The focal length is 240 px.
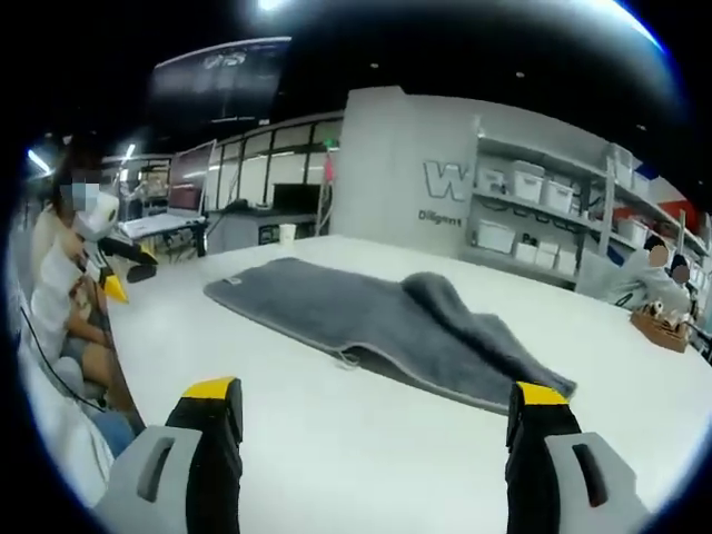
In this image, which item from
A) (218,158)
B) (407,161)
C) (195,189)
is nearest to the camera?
(195,189)

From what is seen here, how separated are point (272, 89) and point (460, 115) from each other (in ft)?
8.66

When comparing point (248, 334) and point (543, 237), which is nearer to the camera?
point (248, 334)

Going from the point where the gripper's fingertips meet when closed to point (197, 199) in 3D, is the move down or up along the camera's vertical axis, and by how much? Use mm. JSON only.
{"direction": "up", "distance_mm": 288}

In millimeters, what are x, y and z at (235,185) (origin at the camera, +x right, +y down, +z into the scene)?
(-2999, -2056, 4387)

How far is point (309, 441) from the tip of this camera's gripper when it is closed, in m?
0.12

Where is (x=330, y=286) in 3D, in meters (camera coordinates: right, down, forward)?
(-0.083, 0.021, 0.513)

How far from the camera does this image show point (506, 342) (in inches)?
14.31

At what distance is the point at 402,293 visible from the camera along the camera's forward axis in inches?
20.98

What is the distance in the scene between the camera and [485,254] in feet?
6.84

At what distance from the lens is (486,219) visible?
242.6 centimetres

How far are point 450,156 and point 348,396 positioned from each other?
9.418 feet

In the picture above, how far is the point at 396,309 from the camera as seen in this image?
443 millimetres

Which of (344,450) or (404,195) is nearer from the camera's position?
(344,450)

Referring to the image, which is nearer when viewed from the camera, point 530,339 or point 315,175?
point 530,339

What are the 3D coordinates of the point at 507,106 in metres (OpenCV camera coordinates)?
(1.705, -2.095, 1.937)

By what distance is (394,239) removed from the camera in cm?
293.1

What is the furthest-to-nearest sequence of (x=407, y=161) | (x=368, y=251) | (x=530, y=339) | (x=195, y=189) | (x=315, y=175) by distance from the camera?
(x=315, y=175) → (x=407, y=161) → (x=368, y=251) → (x=195, y=189) → (x=530, y=339)

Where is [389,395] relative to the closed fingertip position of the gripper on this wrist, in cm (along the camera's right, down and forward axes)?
(1.3, 8.1, 11.9)

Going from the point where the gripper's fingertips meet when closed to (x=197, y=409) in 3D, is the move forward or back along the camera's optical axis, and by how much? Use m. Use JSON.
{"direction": "back", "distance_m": 0.063}

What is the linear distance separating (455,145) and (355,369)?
113.49 inches

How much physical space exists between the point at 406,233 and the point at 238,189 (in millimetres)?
3908

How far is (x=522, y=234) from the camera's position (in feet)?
7.49

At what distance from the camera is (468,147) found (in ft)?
7.57

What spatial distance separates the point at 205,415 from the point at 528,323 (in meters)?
0.62

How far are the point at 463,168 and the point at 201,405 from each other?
293.2cm

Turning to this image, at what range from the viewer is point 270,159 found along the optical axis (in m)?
3.90
